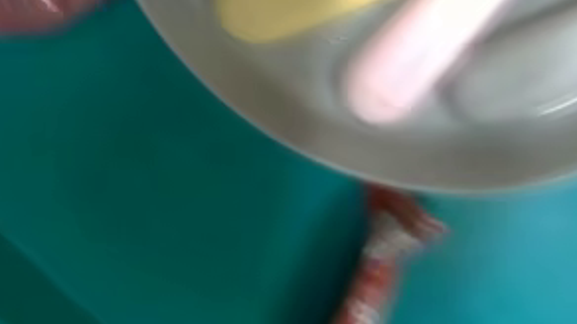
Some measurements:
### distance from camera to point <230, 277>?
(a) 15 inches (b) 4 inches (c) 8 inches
c

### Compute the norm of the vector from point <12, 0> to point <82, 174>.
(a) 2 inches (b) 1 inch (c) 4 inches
a

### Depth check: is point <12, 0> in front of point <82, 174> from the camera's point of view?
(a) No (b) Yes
b

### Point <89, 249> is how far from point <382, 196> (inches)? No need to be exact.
3 inches

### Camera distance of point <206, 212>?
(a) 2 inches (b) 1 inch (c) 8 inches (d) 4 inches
c

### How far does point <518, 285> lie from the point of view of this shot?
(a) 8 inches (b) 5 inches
a

